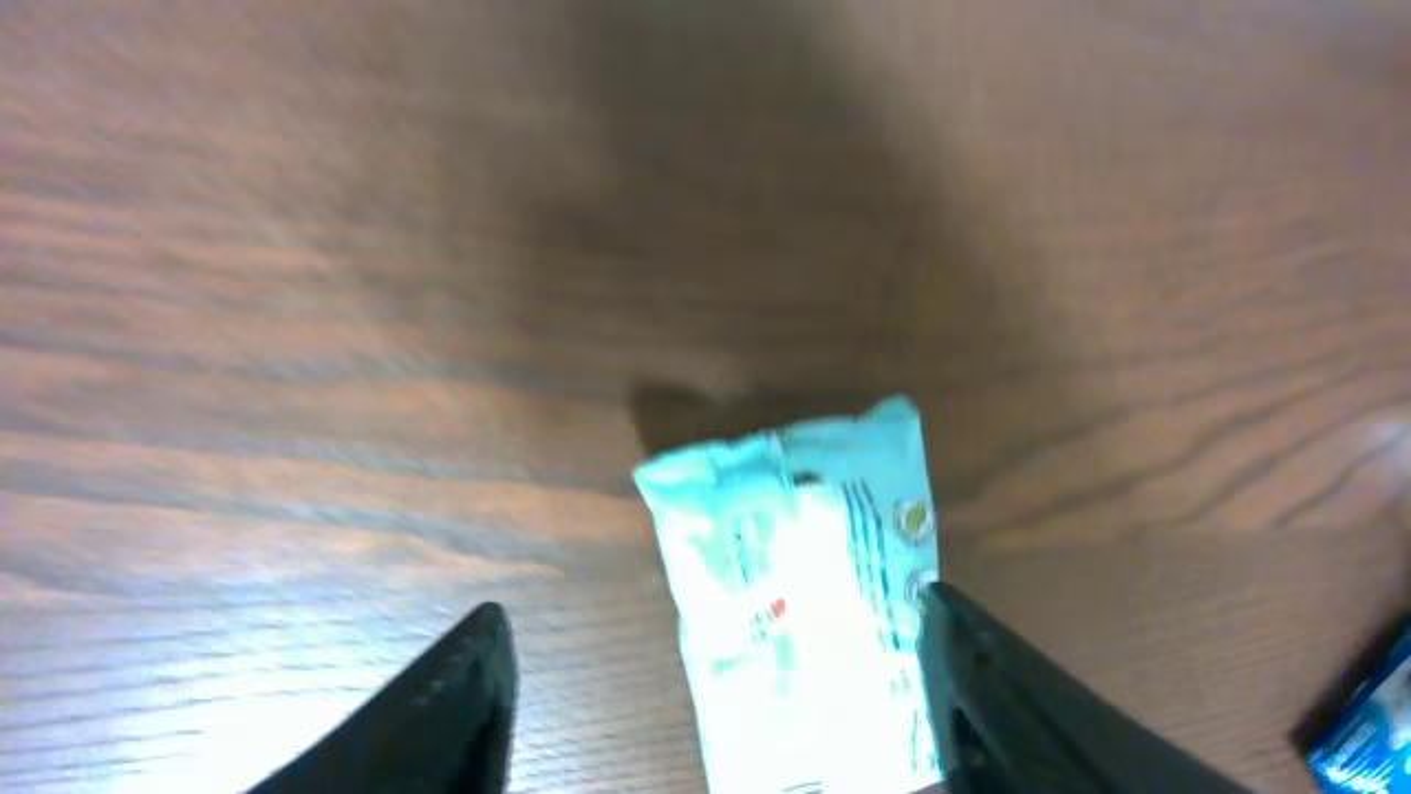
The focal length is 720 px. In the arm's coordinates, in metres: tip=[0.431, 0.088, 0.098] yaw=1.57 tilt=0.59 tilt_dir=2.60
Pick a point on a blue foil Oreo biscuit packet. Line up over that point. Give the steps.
Blue foil Oreo biscuit packet: pixel (790, 508)
Spot straight below the gripper: (573, 545)
Offset right in the image ≈ 0.042 m
Offset up in the image ≈ 0.013 m
Image right, in the arm's axes = (cos(yaw), sin(yaw)) = (cos(1.57), sin(1.57)) = (0.001, 1.000)
Image up, in the arm's axes = (-sin(yaw), cos(yaw)) = (-1.000, 0.001)
Move = offset right × image right + offset up × image up = 0.042 × (0.001, 1.000) + 0.013 × (-1.000, 0.001) = (-0.013, 0.042) m
Goal = tip + move = (0.431, 0.088) + (-0.013, 0.042) = (0.418, 0.130) m
Length of the move = √((-0.013)² + 0.042²) = 0.044 m
Lined up to begin with (within 0.02 m)? 0.044 ≥ 0.02, so no
